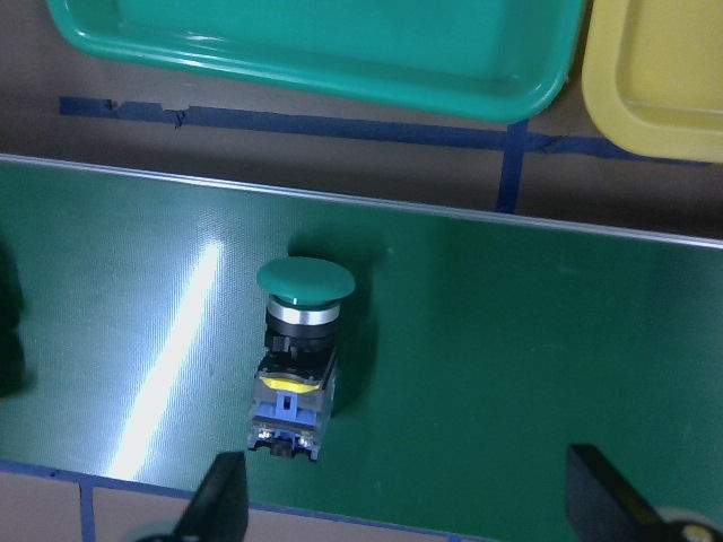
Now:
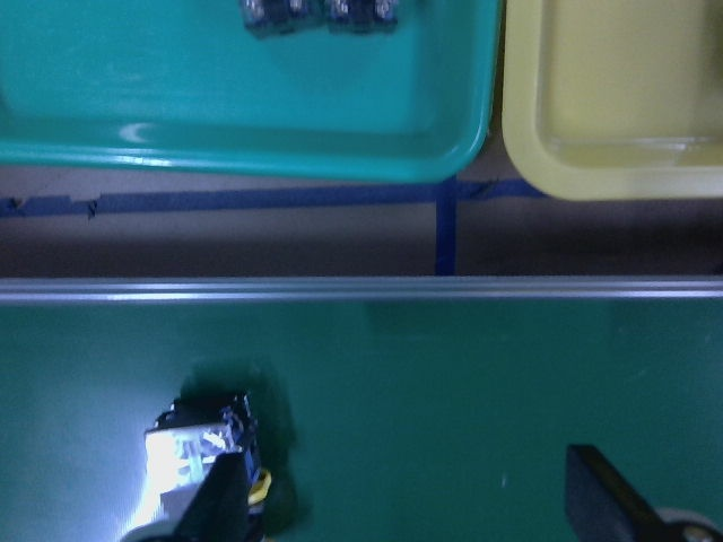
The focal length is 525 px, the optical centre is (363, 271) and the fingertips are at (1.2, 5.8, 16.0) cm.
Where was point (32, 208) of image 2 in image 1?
[125, 111]
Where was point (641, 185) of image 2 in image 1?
[712, 148]
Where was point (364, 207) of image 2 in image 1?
[434, 146]
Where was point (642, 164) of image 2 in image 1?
[714, 129]
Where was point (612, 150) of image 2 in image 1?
[686, 117]
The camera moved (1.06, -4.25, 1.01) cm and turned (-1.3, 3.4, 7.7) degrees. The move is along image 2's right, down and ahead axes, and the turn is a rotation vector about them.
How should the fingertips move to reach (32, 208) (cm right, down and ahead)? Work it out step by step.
Match in image 1: (125, 111)
Lens distortion: small
Without the rotation = (125, 111) rotated by (1.3, -3.4, -7.7) degrees = (64, 130)
Parallax in y = 130 - 208 = -78 px
Pixels from centre = 130 - 271 = -141 px
Depth = (focal length * move down - pixels from centre * move ahead) / parallax = (525 * (-4.25) - (-141) * 1.01) / (-78) = (-2231.25 - (-142.41)) / (-78) = -2088.84 / (-78) = 26.8 cm
Right of the camera = (x - centre x) * depth / focal length = (32 - 363) * 26.8 / 525 = -16.9 cm
Down from the camera = (y - centre y) * depth / focal length = (208 - 271) * 26.8 / 525 = -3.2 cm
From the fingertips = (right, down, depth) - fingertips = (-16.9, -3.2, 26.8) - (1.2, 5.8, 16.0) = (-18.1, -9.0, 10.8) cm
Would the fingertips close on that exact spot? no
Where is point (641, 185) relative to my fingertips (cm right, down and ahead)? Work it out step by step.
Match in image 1: (712, 148)
Lens distortion: small
Without the rotation = (712, 148) rotated by (1.3, -3.4, -7.7) degrees = (651, 98)
Parallax in y = 98 - 185 = -87 px
Pixels from centre = 98 - 271 = -173 px
Depth = (focal length * move down - pixels from centre * move ahead) / parallax = (525 * (-4.25) - (-173) * 1.01) / (-87) = (-2231.25 - (-174.73)) / (-87) = -2056.52 / (-87) = 23.6 cm
Right of the camera = (x - centre x) * depth / focal length = (641 - 363) * 23.6 / 525 = 12.5 cm
Down from the camera = (y - centre y) * depth / focal length = (185 - 271) * 23.6 / 525 = -3.9 cm
From the fingertips = (right, down, depth) - fingertips = (12.5, -3.9, 23.6) - (1.2, 5.8, 16.0) = (11.3, -9.7, 7.6) cm
Would the fingertips close on that exact spot? no
